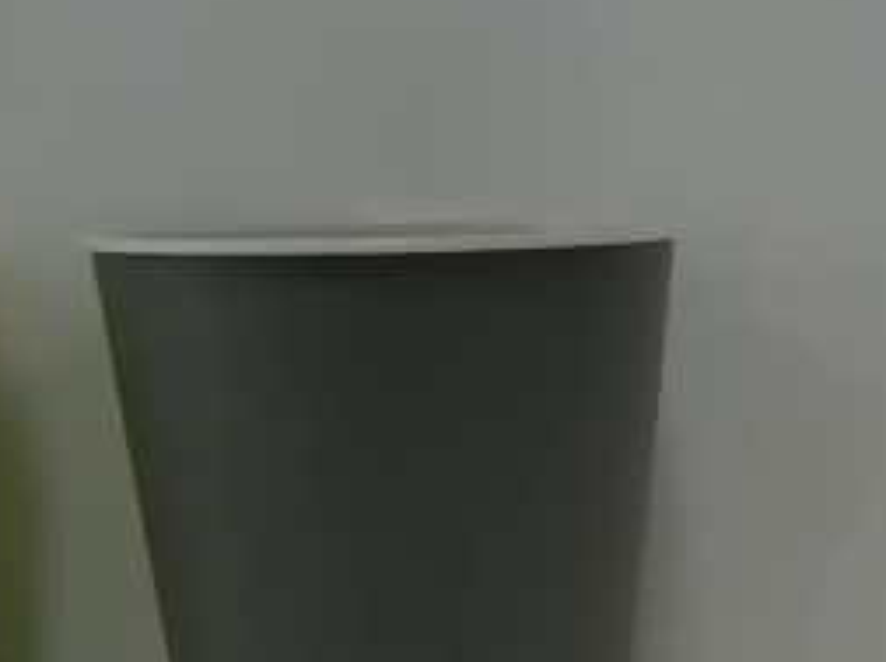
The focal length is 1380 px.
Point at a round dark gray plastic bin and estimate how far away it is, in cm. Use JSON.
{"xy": [400, 604], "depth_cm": 41.7}
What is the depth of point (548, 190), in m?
0.560
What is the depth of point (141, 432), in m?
0.434
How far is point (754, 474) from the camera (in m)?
0.592
